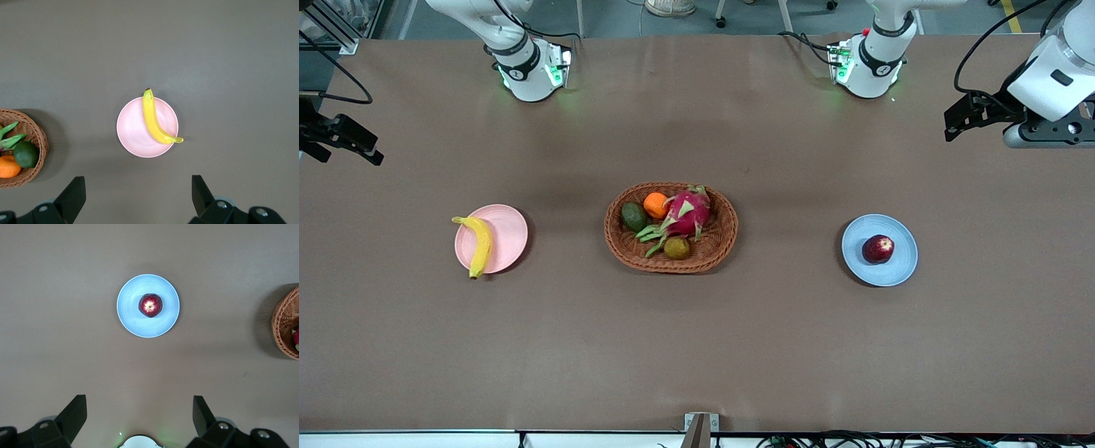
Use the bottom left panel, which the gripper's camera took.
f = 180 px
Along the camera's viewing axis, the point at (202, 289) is 57.9 centimetres out.
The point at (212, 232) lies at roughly 54.3 centimetres from the camera.
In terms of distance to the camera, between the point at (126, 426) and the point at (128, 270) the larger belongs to the point at (126, 426).
